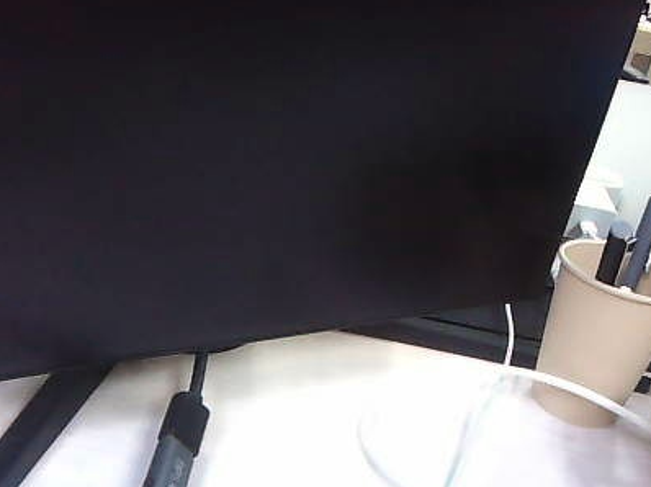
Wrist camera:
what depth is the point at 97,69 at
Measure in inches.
Around 10.7 in.

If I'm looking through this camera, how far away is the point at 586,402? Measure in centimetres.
Close to 42.2 cm.

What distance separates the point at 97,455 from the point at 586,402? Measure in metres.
Looks like 0.269 m.

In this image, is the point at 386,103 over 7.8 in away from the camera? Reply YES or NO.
YES

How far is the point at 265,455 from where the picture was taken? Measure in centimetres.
I'd estimate 36.1 cm.

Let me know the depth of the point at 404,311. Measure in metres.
Around 0.412 m.

